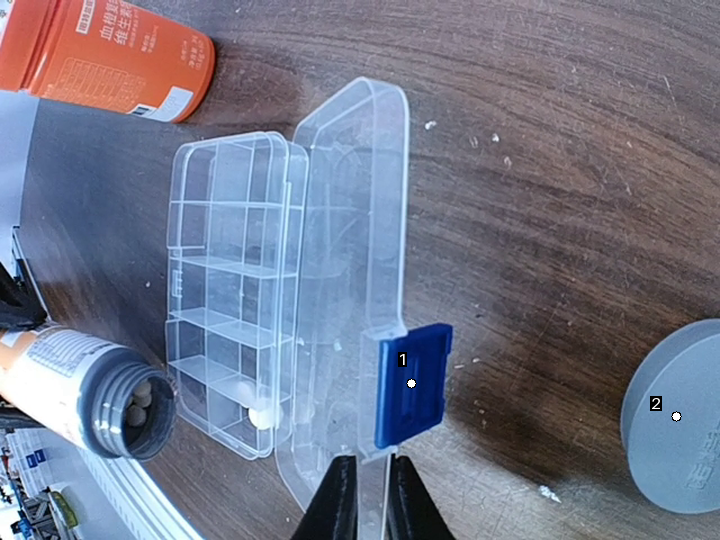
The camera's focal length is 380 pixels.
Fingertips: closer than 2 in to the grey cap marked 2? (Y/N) N
